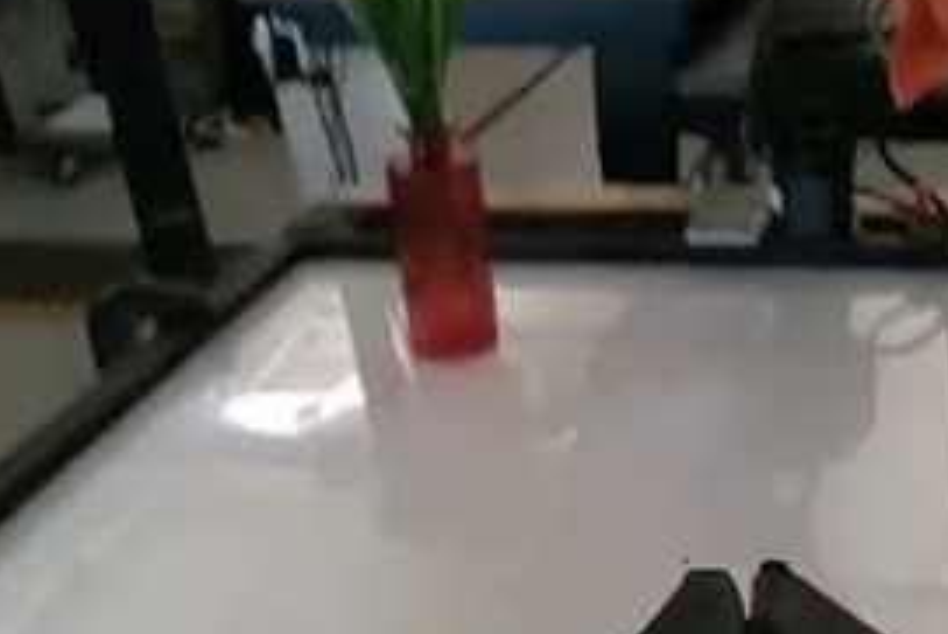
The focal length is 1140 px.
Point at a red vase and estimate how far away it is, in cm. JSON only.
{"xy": [435, 187], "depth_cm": 61.3}
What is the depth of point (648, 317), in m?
0.697
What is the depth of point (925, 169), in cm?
101.1
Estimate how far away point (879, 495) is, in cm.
51.4
